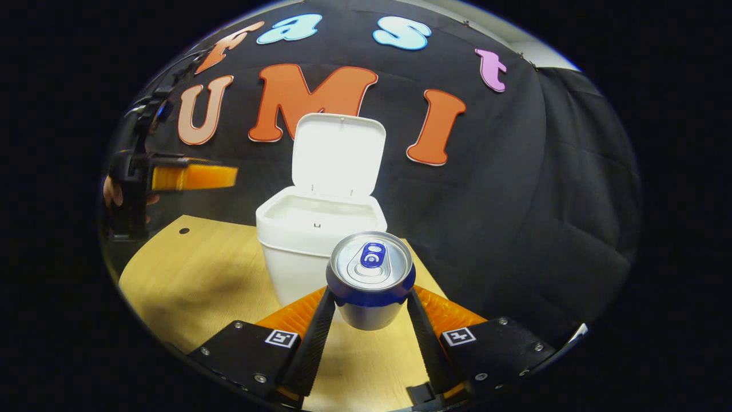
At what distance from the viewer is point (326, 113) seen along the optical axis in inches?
16.04

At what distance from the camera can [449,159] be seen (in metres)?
0.555

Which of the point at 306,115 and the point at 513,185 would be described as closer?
the point at 306,115

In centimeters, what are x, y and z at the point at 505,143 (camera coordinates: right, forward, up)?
(53.5, 51.4, 30.0)

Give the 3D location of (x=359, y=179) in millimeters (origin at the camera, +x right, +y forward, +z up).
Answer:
(-15, 375, 74)

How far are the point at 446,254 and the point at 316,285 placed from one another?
0.663m

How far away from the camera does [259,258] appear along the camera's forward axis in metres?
0.461

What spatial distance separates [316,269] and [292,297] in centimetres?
10.6

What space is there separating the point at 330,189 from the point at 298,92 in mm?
316

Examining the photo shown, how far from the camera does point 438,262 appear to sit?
30.40 inches

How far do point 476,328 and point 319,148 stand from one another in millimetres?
374

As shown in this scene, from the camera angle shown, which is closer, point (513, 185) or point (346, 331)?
point (346, 331)

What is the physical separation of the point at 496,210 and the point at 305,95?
0.787 m

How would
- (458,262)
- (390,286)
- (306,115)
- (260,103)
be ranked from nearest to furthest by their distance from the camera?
(390,286), (306,115), (260,103), (458,262)

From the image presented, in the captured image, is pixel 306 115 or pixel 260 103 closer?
pixel 306 115

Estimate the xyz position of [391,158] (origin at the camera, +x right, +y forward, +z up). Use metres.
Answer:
(0.072, 0.523, 0.180)

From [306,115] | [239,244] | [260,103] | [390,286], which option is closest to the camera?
[390,286]

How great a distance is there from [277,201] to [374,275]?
244 mm

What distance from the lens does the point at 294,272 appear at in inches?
9.23

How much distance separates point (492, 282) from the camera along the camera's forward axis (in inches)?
25.26

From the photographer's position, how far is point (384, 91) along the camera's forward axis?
1.310 ft

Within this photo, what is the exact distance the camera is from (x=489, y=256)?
64.0cm

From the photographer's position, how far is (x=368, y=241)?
0.118 metres
